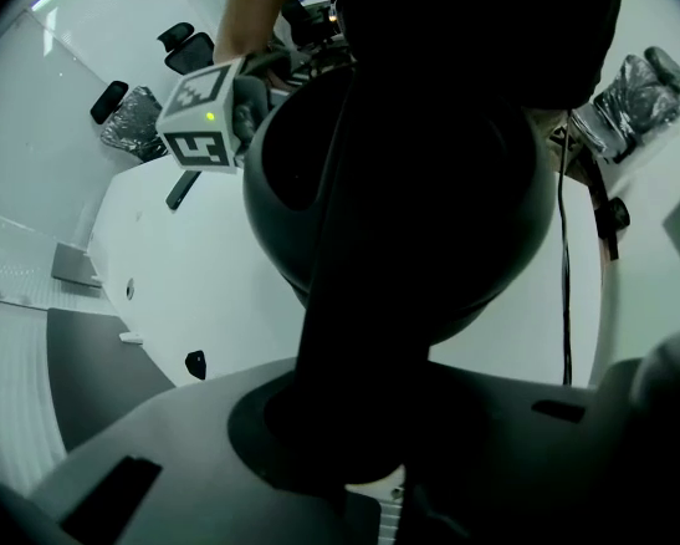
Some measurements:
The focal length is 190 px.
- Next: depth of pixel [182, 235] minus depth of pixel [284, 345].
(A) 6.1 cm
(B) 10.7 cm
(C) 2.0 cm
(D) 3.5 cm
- (B)
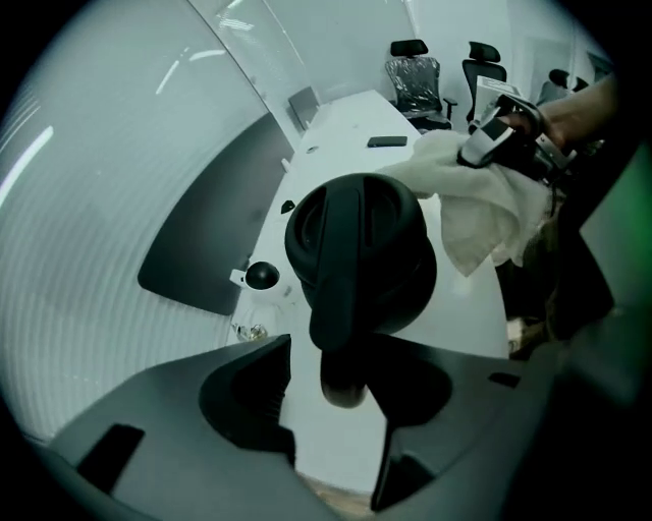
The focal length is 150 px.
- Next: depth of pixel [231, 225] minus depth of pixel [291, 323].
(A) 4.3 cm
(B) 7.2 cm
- (B)
